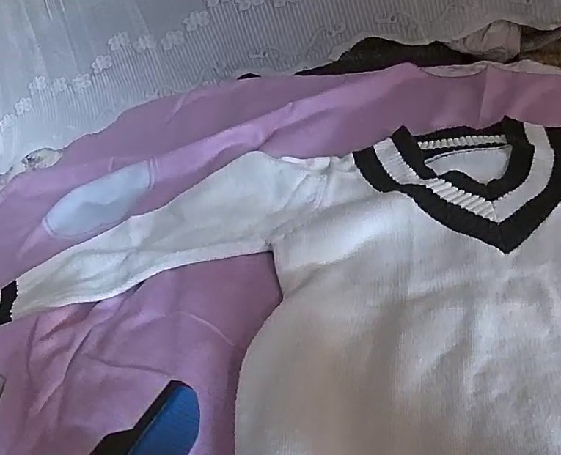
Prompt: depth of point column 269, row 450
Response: 200 mm

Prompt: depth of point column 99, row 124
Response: 860 mm

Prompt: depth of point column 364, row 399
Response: 229 mm

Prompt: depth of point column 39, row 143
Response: 878 mm

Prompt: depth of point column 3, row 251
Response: 515 mm

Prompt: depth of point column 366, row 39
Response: 720 mm

